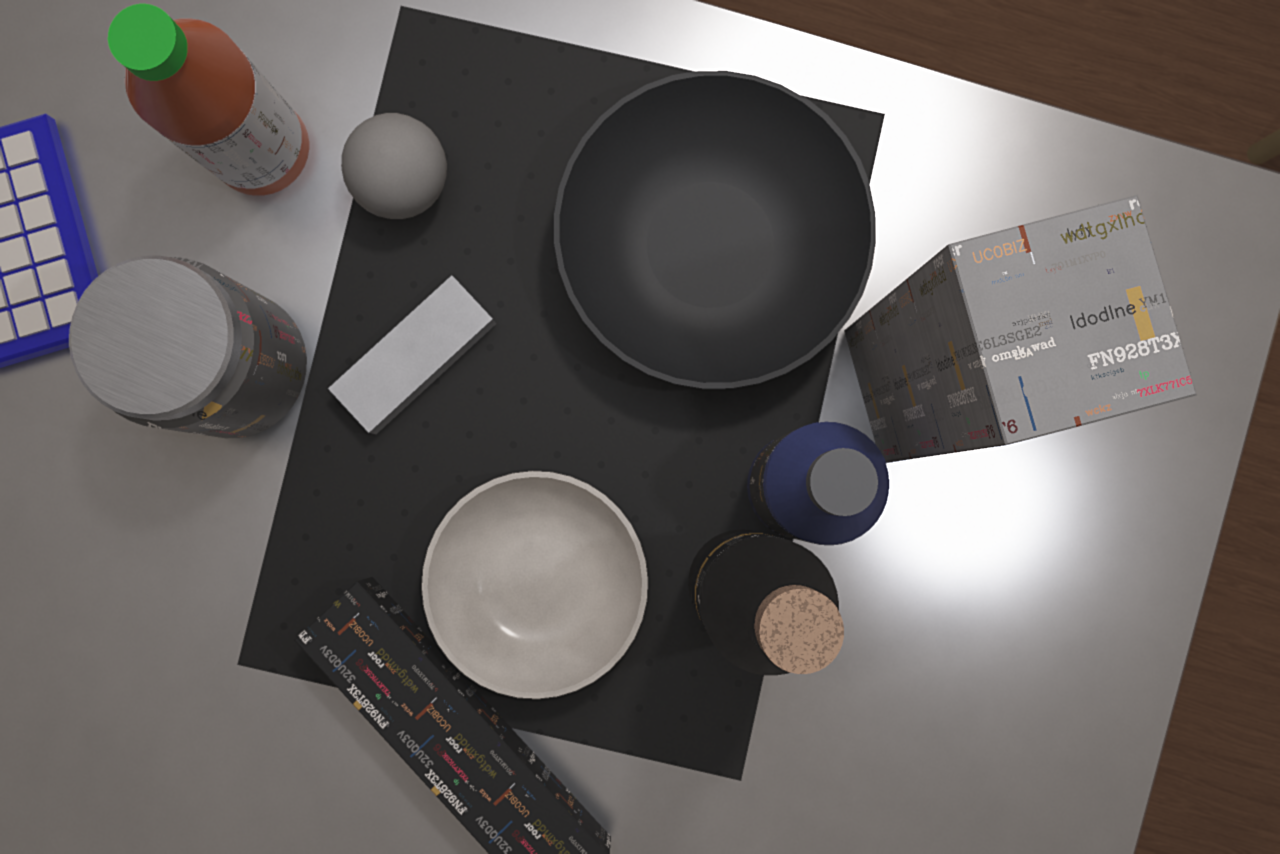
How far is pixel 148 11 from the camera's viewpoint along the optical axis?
49.0cm

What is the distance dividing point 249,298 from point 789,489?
0.283 m

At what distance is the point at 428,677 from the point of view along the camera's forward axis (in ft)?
1.920

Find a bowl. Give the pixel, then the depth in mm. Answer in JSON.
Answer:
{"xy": [715, 229], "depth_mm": 634}

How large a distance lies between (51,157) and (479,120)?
0.241 m

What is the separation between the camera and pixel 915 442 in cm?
54.3

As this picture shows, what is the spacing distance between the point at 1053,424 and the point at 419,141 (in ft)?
1.170

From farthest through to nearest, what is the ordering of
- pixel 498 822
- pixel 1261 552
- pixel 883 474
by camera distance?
pixel 1261 552, pixel 498 822, pixel 883 474

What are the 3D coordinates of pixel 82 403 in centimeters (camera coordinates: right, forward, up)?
(-31.6, 63.1, 1.3)

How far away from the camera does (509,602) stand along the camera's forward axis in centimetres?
62.0

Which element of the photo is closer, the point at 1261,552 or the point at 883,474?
the point at 883,474

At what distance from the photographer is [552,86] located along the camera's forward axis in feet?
2.110

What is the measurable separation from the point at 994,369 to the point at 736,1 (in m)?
1.191

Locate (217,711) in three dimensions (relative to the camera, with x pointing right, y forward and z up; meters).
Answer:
(-0.235, 0.620, -0.159)

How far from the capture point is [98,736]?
619 millimetres

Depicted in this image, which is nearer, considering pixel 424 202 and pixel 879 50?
pixel 424 202

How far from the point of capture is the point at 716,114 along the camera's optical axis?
0.620 meters

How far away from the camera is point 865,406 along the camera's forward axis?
0.630 m

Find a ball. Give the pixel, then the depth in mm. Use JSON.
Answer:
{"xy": [393, 166], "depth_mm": 584}
